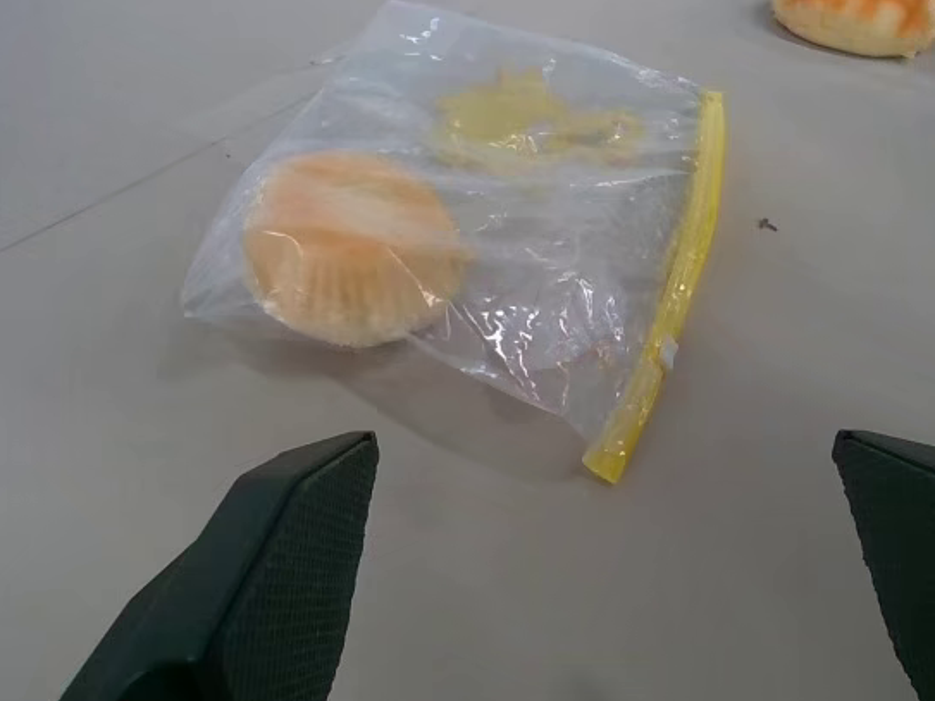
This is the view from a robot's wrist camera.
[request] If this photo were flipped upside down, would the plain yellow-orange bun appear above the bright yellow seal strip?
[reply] No
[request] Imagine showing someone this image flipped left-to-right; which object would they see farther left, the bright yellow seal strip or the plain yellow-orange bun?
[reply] The bright yellow seal strip
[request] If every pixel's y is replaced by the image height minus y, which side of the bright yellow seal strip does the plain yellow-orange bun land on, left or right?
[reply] Left
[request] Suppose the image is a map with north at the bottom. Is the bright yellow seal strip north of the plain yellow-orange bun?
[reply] Yes
